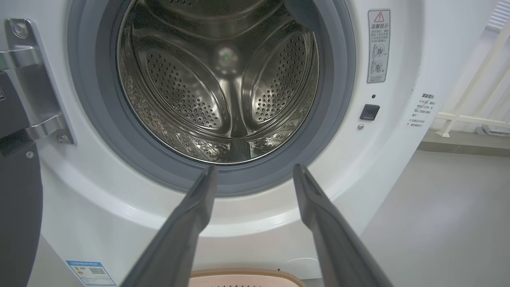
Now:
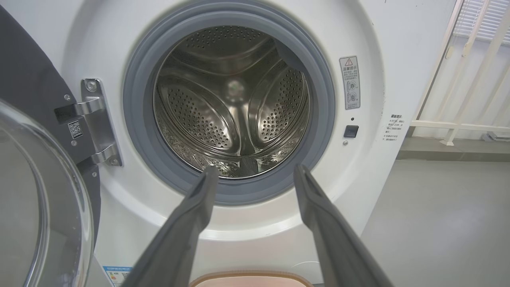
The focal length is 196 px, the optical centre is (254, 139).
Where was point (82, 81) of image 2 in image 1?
[6, 22]
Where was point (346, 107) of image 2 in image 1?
[368, 81]
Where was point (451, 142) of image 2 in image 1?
[447, 134]
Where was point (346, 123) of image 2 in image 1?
[364, 102]
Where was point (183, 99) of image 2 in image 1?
[165, 68]
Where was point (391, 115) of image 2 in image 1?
[422, 94]
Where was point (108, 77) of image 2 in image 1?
[46, 19]
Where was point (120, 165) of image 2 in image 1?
[71, 142]
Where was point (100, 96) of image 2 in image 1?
[34, 46]
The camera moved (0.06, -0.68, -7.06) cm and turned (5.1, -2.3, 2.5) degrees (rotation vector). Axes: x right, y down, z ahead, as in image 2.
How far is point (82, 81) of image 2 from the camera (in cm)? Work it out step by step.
Match in image 1: (6, 22)
Lens distortion: too large to triangulate
Depth ~ 24.9 cm
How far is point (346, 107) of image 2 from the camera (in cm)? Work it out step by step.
Match in image 1: (368, 81)
Lens distortion: small
Corrected for the turn = (368, 81) rotated by (-5.1, 2.3, -2.5) degrees = (374, 93)
Parallax in x = 374 - 346 = 28 px
Pixels from centre = 374 - 254 = 120 px
Depth = (focal length * move right - pixels from centre * move ahead) / parallax = (196 * 0.06 - 120 * (-7.06)) / 28 = (11.76 - (-847.2)) / 28 = 858.96 / 28 = 30.7 cm
